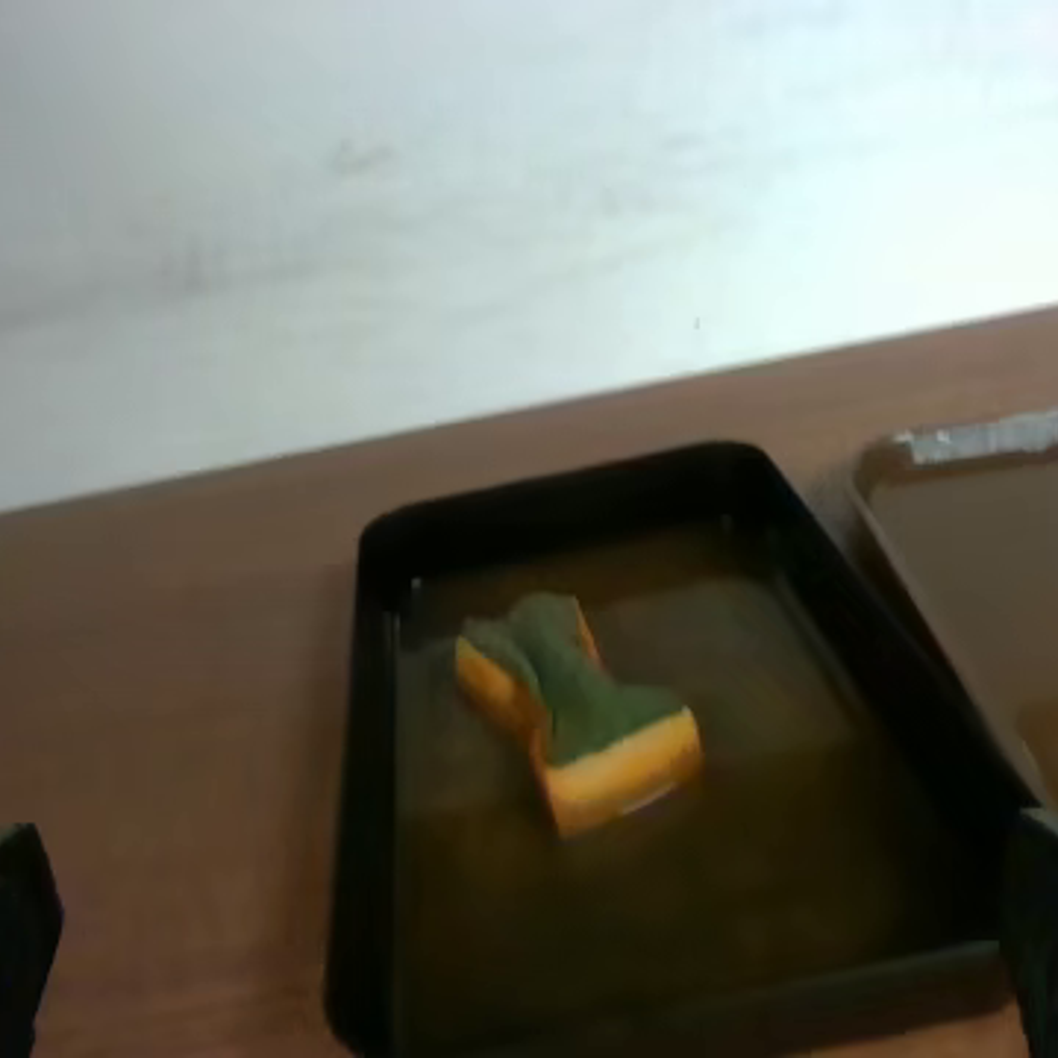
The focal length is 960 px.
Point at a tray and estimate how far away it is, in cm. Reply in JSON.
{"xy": [768, 921], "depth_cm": 27.4}
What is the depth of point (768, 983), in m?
0.26
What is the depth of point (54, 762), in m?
0.39
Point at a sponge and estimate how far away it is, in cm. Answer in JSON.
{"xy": [603, 733], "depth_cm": 31.7}
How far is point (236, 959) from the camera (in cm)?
29.7
